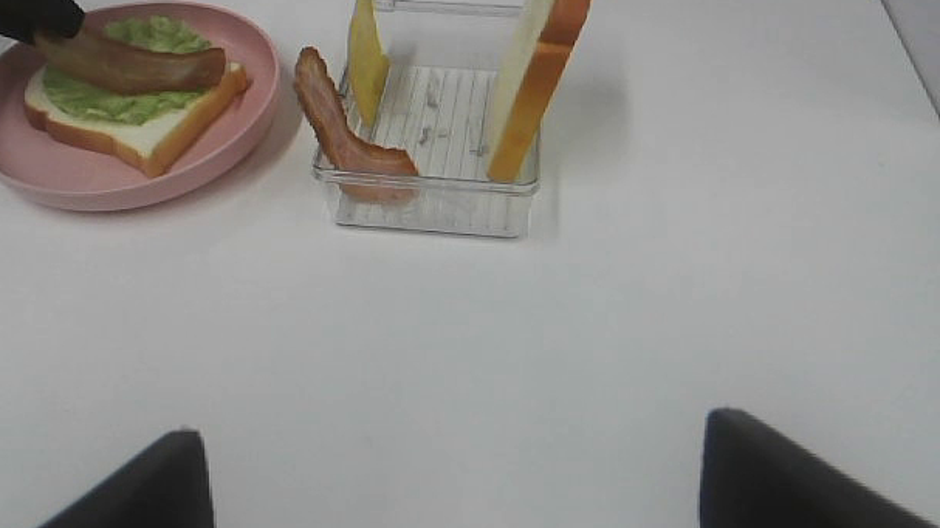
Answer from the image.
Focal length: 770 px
Need the left-right offset of the bread at (556, 6) wrt the fingertips. 6.8 cm right, approximately.
Along the tool's pointing axis, how far past the tip is the bread at (556, 6)? Something like 33.9 cm.
Based on the wrist camera, what up or down move of the end effector aligns it with the bread at (556, 6)? Nudge it 5.6 cm up.
